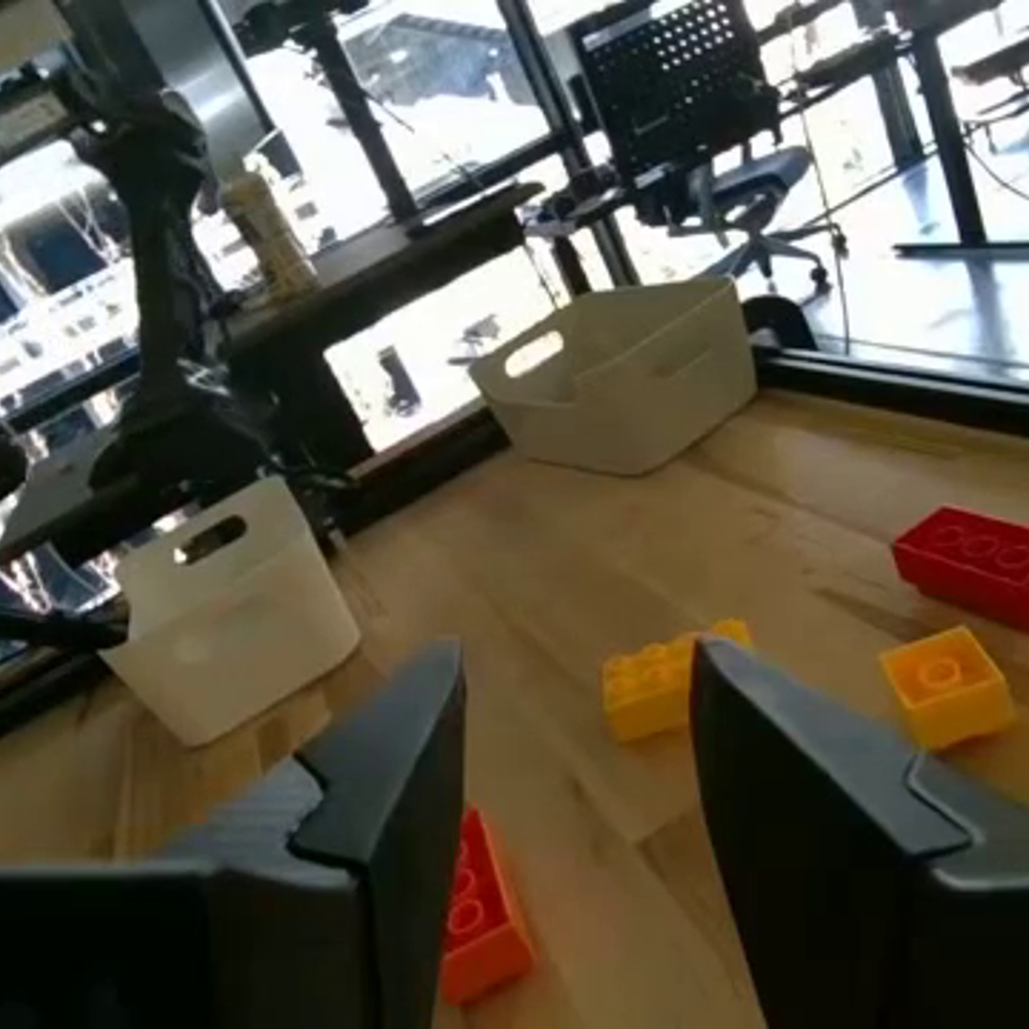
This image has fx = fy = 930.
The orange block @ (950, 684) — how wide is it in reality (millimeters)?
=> 33
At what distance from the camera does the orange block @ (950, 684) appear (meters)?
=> 0.303
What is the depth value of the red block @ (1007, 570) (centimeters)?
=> 33.9
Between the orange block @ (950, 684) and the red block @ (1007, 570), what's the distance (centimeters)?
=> 6.4
